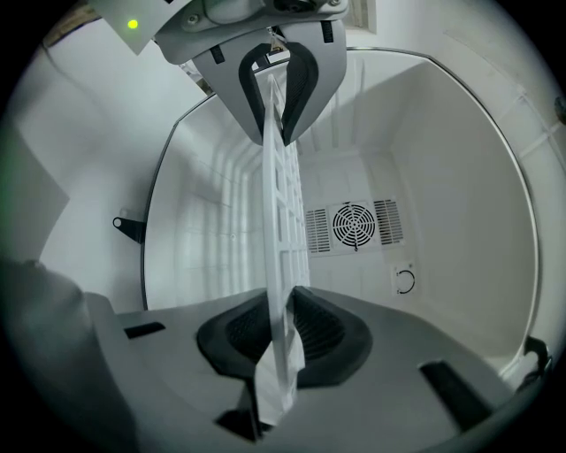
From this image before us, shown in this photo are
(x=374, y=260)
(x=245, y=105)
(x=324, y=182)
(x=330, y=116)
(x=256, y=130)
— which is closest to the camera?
(x=245, y=105)

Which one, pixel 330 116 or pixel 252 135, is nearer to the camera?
pixel 252 135

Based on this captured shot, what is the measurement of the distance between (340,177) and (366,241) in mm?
142

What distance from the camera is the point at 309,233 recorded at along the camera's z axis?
268 mm

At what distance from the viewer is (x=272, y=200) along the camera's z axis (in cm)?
8.9

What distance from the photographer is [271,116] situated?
103 millimetres

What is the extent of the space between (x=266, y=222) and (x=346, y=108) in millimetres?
234

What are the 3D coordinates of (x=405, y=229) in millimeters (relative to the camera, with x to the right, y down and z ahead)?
(232, 14, 205)

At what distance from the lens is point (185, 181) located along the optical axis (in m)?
0.171

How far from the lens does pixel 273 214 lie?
0.289 feet

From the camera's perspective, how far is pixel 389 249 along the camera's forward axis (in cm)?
21.1

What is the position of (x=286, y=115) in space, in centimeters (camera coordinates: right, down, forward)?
(0.0, -8.8, 9.2)

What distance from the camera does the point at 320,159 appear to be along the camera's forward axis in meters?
0.284

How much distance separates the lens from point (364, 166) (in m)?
0.249

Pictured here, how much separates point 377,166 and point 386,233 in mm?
142

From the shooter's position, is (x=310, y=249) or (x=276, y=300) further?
(x=310, y=249)

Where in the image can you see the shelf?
[280, 212]

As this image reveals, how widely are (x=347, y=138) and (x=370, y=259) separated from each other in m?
0.247
